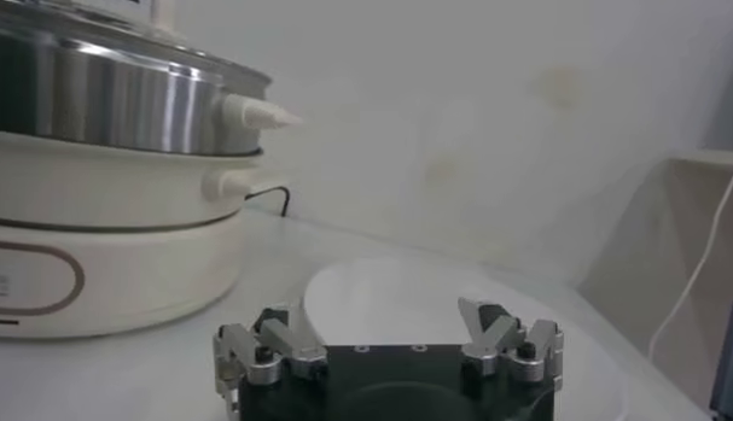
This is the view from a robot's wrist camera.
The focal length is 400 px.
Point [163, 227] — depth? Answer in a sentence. From the viewpoint of this photo, point [163, 227] is 29.4 cm away.
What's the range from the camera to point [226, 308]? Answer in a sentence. In camera coordinates, point [226, 308] has a depth of 38.3 cm.
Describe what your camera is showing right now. An open two-fingered gripper is in front of a round white object on a white surface, with a stacked cream and steel cooking appliance on the left and a pale wall behind.
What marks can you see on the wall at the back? Faint yellowish stains
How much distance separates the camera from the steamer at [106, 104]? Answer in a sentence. The depth of the steamer at [106, 104] is 24.9 cm.
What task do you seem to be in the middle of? My gripper is open and empty over a white surface near a stacked cooker, perhaps for a kitchen task, but the exact task isn't clear.
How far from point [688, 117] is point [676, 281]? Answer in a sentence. The real-world distance between point [676, 281] and point [688, 117] is approximately 27.6 cm.
